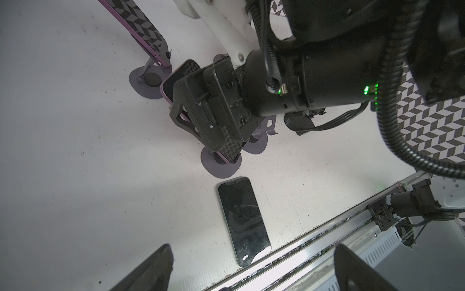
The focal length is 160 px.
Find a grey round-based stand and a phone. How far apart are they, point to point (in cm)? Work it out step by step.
Grey round-based stand: pixel (221, 170), depth ≈ 34.1 cm
Phone: pixel (243, 215), depth ≈ 32.2 cm
Offset across the image ≈ 9.3 cm
Depth offset = 34.1 − 32.2 = 1.9 cm
Total distance = √(offset across the image² + depth offset²) = √(9.3² + 1.9²) = 9.5 cm
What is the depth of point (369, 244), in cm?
40.5
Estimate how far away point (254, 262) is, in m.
0.300
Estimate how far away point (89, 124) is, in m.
0.288
